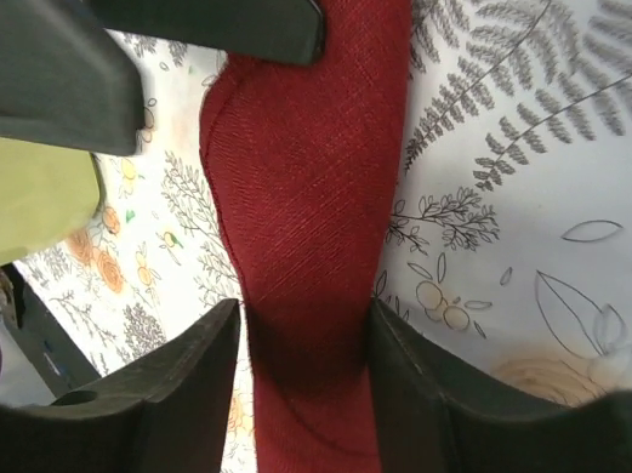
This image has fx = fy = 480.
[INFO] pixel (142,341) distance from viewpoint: 292 mm
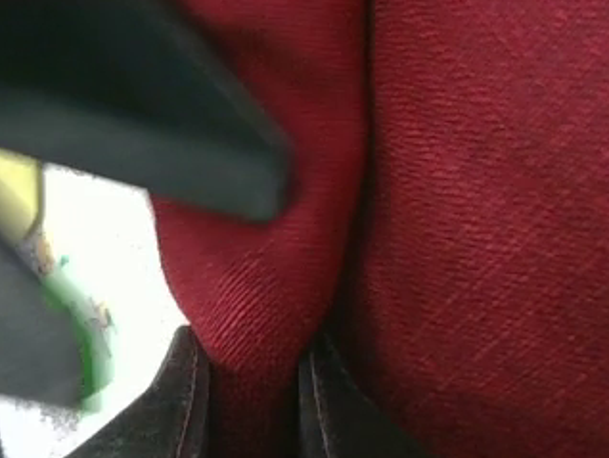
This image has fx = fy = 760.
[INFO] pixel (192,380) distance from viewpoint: 110 mm
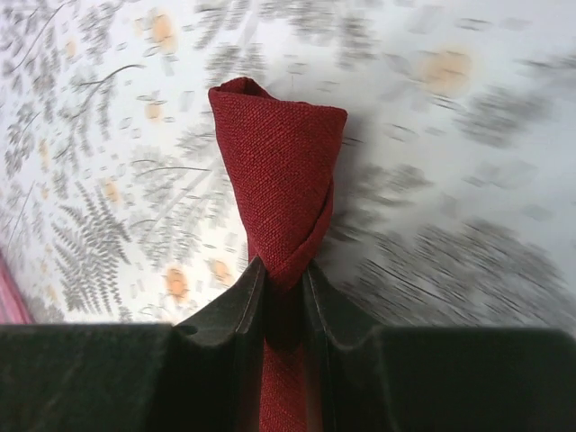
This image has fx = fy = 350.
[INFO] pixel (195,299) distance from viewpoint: 219 mm
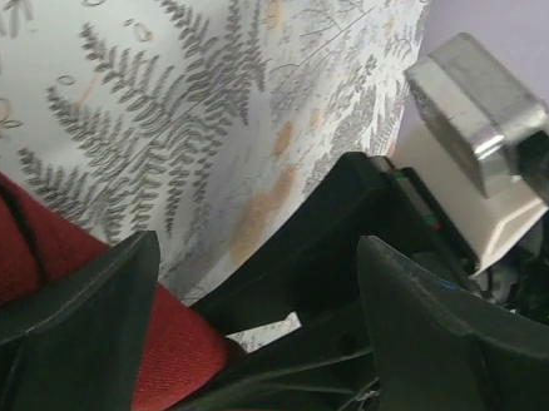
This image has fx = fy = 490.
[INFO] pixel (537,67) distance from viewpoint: 539 mm
